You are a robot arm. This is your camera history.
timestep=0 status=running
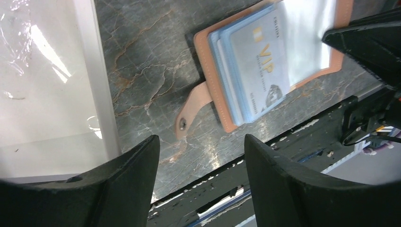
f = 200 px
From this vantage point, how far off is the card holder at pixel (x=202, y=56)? around 17.0 cm
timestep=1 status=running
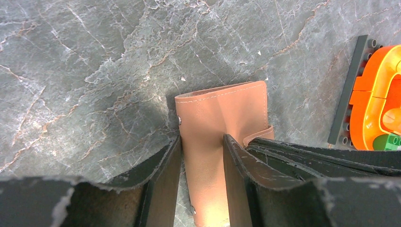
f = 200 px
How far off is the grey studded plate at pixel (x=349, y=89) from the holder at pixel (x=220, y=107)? around 17.5 cm
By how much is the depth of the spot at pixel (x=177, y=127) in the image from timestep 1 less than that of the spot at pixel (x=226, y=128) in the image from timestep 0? 5.9 cm
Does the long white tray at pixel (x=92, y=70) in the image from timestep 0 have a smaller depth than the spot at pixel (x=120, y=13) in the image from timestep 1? nope
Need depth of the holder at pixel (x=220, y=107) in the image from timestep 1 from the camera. around 14.1 cm
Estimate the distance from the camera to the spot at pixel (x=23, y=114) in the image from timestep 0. around 14.3 cm
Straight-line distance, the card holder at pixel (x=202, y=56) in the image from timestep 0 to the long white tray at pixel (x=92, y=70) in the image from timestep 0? around 8.5 cm
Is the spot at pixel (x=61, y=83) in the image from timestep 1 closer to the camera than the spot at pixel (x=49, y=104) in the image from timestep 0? yep
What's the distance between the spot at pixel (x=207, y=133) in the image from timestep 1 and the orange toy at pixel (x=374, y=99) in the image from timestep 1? around 19.5 cm
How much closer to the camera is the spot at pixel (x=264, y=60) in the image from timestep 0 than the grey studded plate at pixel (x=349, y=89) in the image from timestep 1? 3.7 cm
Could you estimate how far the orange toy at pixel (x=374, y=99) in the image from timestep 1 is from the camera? around 21.5 cm
